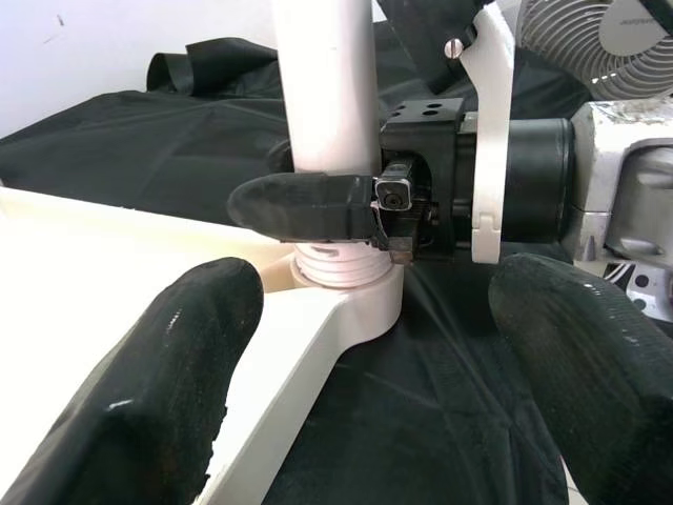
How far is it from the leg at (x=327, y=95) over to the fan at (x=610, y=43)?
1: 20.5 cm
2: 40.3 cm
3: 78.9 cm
2
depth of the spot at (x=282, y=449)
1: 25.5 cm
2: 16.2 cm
2
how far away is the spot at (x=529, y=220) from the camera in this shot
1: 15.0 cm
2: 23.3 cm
1
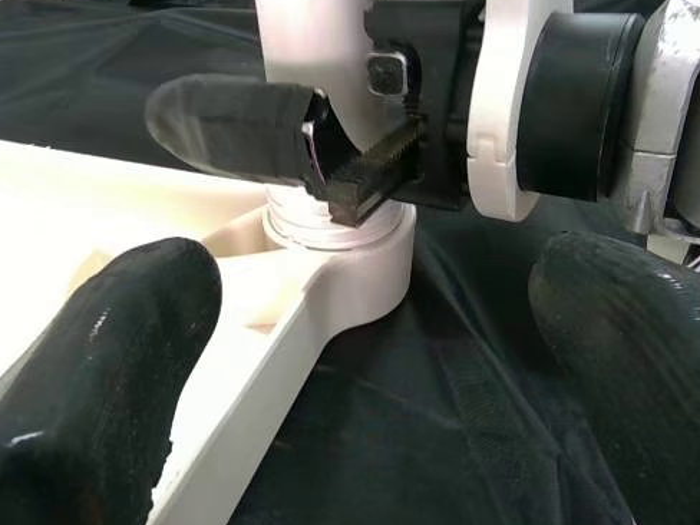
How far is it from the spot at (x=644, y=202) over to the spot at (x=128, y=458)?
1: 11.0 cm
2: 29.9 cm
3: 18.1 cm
1
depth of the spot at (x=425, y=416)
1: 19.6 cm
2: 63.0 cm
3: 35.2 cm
1
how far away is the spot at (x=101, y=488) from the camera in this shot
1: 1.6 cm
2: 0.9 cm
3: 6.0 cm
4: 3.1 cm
3
